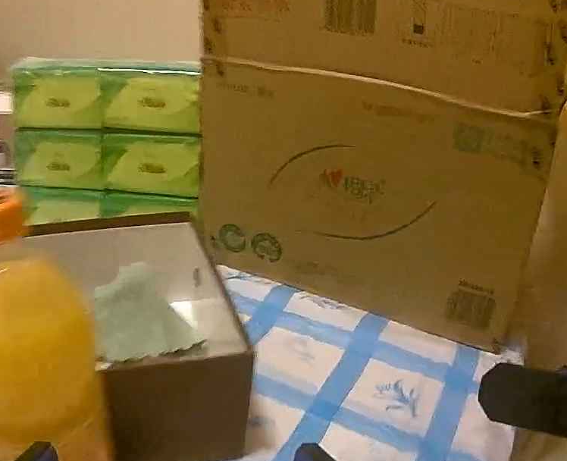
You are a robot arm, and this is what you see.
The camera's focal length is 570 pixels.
the depth at pixel [556, 57]? Round it.
Answer: about 48 cm
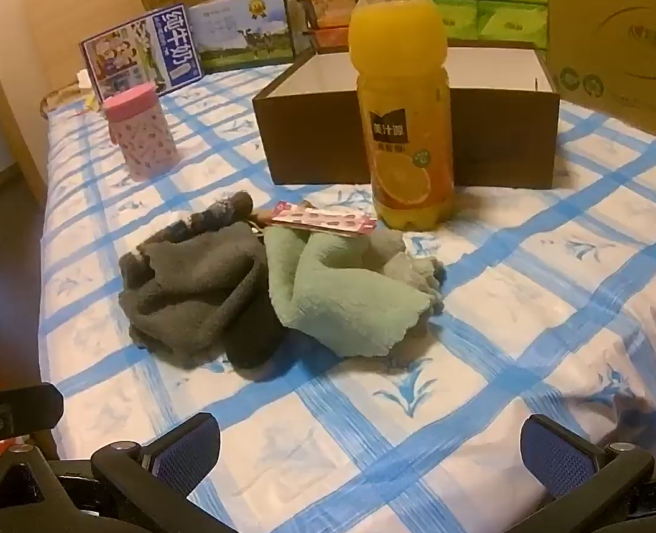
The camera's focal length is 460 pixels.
the depth at pixel [234, 69]? Round it.
Answer: about 115 cm
